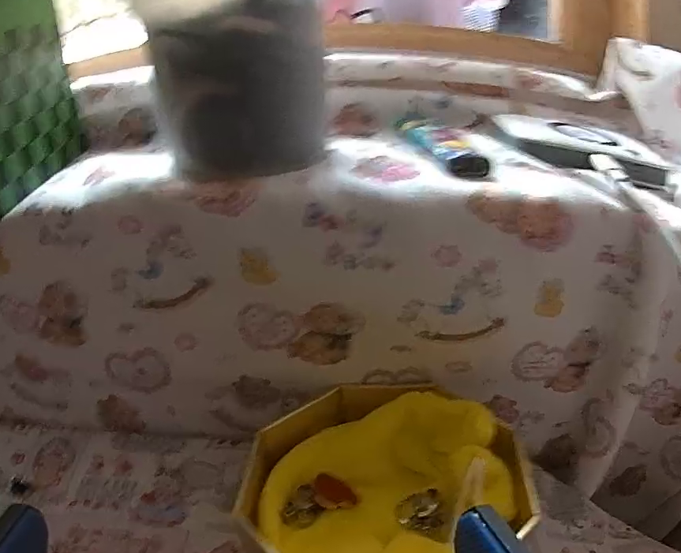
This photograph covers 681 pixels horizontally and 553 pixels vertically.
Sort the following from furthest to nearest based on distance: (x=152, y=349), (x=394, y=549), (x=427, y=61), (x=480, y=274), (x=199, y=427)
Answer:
(x=427, y=61)
(x=199, y=427)
(x=152, y=349)
(x=480, y=274)
(x=394, y=549)

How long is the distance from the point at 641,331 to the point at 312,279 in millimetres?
157

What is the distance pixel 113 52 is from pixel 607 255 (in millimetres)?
327

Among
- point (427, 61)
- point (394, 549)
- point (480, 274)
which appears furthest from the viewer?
point (427, 61)

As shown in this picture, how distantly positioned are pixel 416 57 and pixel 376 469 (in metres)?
0.237

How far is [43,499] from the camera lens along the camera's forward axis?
20.3 cm

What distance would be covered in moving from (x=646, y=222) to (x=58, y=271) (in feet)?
0.883

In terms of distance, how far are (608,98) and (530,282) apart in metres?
0.176

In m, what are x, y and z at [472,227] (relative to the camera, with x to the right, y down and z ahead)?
(0.053, -0.021, 0.189)

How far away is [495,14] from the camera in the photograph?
375mm

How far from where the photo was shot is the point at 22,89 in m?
0.199

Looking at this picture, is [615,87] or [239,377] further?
[615,87]

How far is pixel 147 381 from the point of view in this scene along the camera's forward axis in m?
0.233

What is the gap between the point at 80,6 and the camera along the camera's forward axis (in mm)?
230

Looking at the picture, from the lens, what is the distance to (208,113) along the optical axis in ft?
0.622

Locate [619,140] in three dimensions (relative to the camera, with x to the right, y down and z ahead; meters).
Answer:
(0.160, -0.084, 0.236)

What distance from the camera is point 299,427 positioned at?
22.2 cm

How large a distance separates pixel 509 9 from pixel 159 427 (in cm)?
41.2

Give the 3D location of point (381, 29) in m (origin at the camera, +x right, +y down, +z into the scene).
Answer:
(0.035, -0.172, 0.305)

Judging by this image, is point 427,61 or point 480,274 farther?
point 427,61

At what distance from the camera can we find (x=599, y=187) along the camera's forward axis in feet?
0.649

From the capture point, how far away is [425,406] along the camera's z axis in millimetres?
220

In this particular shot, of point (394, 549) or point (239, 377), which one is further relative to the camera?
point (239, 377)
